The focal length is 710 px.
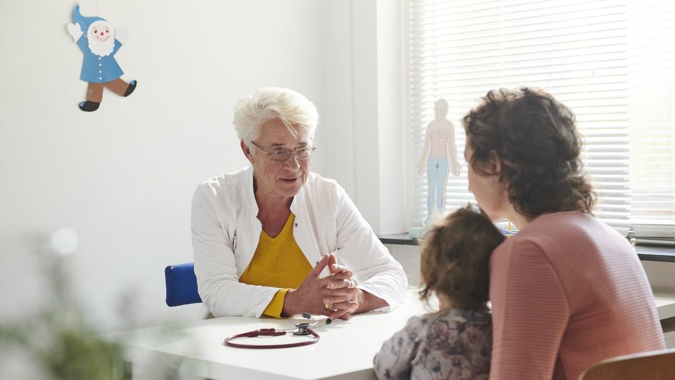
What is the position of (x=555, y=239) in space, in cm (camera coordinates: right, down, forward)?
(36, 8, 116)

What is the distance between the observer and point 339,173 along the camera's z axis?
397cm

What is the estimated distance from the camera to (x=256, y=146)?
8.00 feet

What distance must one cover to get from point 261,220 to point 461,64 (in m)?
1.72

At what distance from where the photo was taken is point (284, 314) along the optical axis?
2.06m

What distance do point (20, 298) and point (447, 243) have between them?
1864 mm

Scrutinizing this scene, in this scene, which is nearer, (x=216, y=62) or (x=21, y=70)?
(x=21, y=70)

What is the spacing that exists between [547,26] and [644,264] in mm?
1217

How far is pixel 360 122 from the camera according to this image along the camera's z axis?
386cm

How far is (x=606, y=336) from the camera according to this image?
3.82 ft

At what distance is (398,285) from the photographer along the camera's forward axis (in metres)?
2.30

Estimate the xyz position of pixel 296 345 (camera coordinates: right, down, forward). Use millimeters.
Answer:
(-96, 366, 1680)

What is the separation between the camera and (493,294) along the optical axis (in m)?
1.17

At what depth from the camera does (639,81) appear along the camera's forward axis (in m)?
3.13

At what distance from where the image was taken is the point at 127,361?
0.54 metres

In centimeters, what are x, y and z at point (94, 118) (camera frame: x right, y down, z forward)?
(-100, -29, 293)

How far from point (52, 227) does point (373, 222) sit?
1672mm

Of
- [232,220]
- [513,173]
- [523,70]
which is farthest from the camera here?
[523,70]

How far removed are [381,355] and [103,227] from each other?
187cm

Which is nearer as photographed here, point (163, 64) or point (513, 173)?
point (513, 173)

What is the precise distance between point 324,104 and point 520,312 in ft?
9.70

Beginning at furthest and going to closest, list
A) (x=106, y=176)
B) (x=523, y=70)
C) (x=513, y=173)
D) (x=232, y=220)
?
(x=523, y=70)
(x=106, y=176)
(x=232, y=220)
(x=513, y=173)
